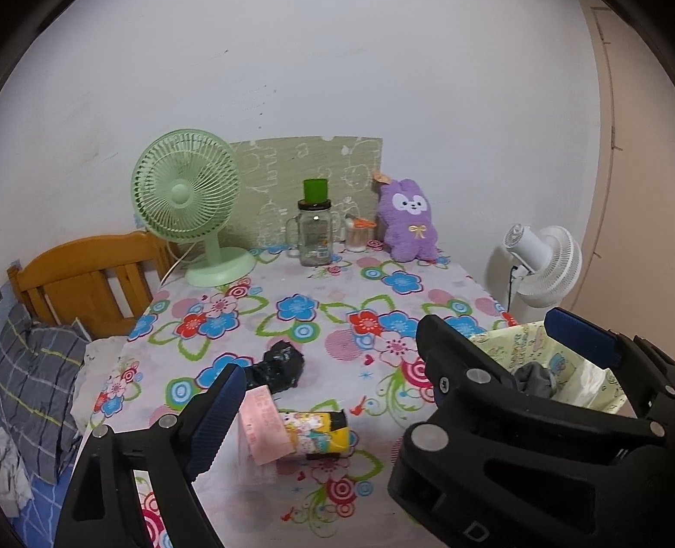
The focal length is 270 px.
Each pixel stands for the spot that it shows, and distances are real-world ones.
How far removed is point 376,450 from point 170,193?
1.549 feet

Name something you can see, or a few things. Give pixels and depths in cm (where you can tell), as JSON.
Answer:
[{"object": "small jar", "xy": [357, 237], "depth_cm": 64.0}, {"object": "green desk fan", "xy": [193, 205], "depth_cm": 39.6}, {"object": "purple plush rabbit", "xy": [410, 220], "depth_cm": 59.3}, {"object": "wooden headboard", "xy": [89, 274]}, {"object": "white floor fan", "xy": [543, 266], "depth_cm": 64.1}]

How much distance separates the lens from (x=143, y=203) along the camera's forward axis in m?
0.373

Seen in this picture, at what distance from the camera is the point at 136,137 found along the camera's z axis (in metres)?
0.470

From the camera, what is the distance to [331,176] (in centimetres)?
63.8

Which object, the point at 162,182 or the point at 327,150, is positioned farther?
the point at 327,150

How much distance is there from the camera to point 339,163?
62.5cm

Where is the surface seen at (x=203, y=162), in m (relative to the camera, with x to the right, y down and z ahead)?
(-0.219, -0.187, 0.370)

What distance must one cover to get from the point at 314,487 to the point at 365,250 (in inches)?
21.80

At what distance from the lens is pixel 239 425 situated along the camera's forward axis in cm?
23.6

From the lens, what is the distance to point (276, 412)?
0.233 m

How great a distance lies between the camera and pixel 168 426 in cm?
6.3

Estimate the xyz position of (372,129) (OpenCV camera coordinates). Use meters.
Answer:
(0.086, -0.364, 0.594)

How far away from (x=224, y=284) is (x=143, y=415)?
0.324m

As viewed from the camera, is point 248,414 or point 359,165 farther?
point 359,165

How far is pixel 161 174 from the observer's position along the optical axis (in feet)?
1.158

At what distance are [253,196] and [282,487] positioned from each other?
61.1 cm

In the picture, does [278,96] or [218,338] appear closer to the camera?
[218,338]
